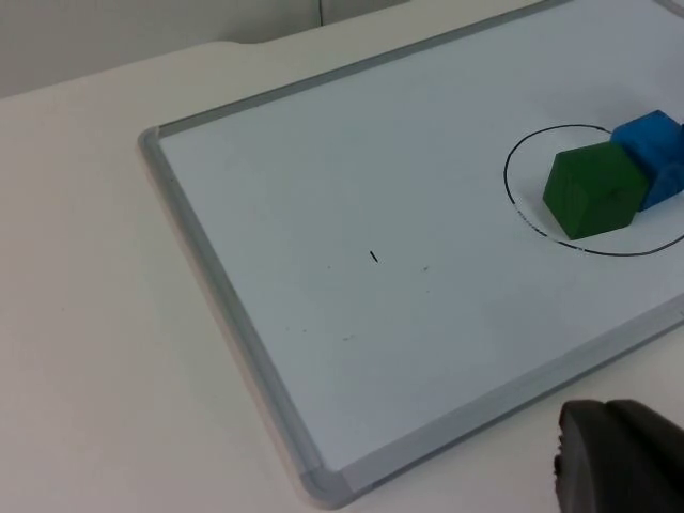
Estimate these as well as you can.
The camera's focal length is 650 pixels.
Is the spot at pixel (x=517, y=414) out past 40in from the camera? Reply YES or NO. NO
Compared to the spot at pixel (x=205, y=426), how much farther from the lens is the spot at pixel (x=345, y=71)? I'd say 10.0in.
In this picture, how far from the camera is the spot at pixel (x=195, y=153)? The depth is 23.5in.
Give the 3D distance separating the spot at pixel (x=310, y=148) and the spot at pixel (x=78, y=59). Roughly 10.8in.
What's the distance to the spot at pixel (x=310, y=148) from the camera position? 23.5in, roughly.
